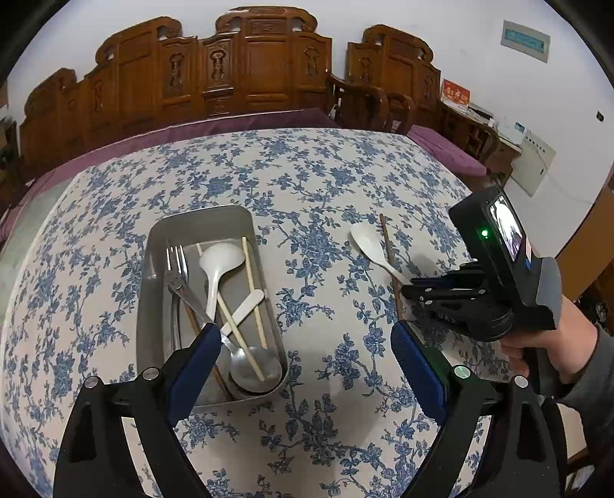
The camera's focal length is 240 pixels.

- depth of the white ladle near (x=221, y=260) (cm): 24
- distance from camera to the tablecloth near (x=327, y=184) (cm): 40
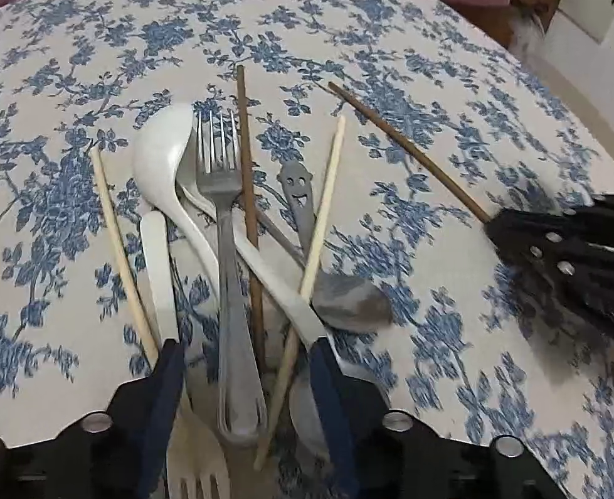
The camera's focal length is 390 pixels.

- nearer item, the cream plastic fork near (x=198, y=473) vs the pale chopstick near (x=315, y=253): cream plastic fork
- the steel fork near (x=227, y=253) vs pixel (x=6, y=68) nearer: steel fork near (x=227, y=253)
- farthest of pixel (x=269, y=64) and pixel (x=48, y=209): pixel (x=269, y=64)
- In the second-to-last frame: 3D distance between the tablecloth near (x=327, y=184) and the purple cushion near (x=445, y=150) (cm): 94
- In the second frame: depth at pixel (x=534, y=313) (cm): 20
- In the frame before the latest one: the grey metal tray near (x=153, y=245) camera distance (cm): 23
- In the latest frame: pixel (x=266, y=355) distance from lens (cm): 17
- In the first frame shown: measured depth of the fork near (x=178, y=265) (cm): 25
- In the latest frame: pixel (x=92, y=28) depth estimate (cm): 30
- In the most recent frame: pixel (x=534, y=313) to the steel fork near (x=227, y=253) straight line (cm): 18
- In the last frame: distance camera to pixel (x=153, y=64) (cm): 27
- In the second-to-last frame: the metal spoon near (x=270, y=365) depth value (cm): 20
